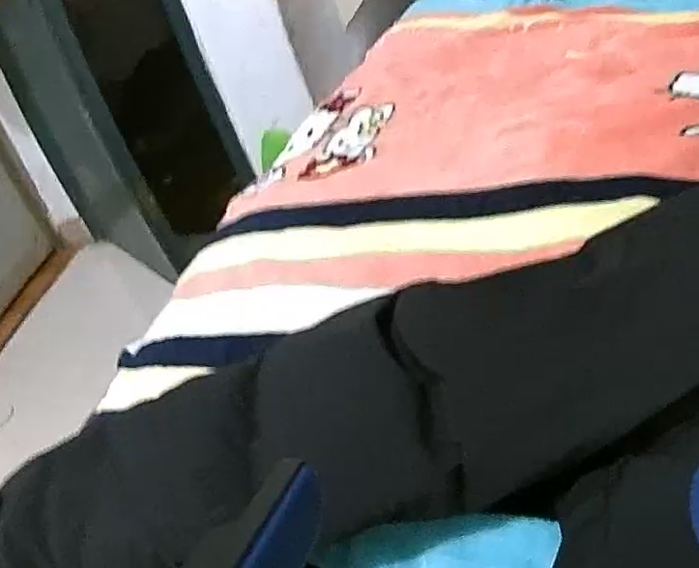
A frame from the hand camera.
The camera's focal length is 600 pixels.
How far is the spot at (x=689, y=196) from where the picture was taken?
30.1 centimeters
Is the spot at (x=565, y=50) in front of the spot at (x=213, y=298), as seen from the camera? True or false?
false
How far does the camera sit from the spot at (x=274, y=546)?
9.0 centimeters
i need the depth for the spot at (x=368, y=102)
72.0 centimeters
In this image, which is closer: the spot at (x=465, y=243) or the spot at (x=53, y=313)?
the spot at (x=465, y=243)
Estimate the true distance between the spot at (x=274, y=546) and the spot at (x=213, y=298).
43.1 centimeters
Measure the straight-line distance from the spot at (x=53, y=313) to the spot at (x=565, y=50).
170.8 centimeters
